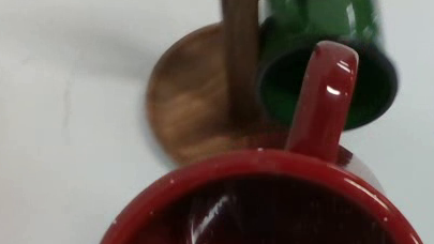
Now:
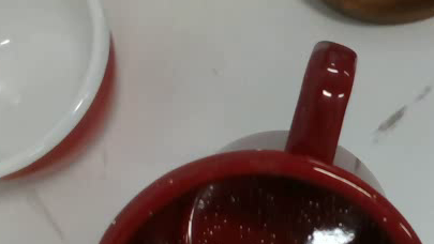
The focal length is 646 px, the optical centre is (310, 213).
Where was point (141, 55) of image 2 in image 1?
[3, 181]
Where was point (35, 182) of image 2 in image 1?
out of view
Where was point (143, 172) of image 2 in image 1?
out of view
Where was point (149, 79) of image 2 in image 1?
[6, 204]
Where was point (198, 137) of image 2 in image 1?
out of view
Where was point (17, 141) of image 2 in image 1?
out of view
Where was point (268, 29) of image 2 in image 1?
[125, 177]
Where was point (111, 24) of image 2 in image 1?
out of view
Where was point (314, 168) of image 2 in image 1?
moved
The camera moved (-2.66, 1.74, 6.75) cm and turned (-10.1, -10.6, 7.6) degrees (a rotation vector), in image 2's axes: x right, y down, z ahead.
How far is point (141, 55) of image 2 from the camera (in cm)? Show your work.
Same point in image 1: (3, 181)
Lens distortion: too large to triangulate
Depth ≈ 40.1 cm
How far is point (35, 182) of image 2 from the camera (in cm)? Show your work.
Same point in image 1: out of view, so can't triangulate
Depth ≈ 39.1 cm
